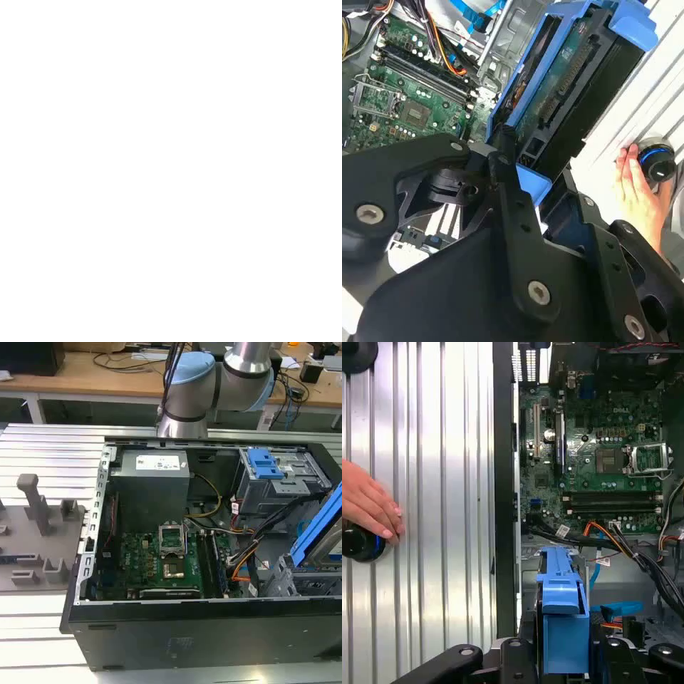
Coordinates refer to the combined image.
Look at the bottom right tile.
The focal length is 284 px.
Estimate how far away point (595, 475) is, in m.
0.46
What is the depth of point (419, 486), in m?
0.47
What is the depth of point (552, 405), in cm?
45.7
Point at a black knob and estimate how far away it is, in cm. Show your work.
Pixel: (358, 543)
Endpoints: (353, 559), (367, 531)
Size in the image = sqrt((367 - 353)^2 + (559 - 531)^2) = 31 px
Physical size ≈ 4.7 cm
Depth = focal length * physical size / size in the image = 284 * 4.7 / 31 = 43.1 cm
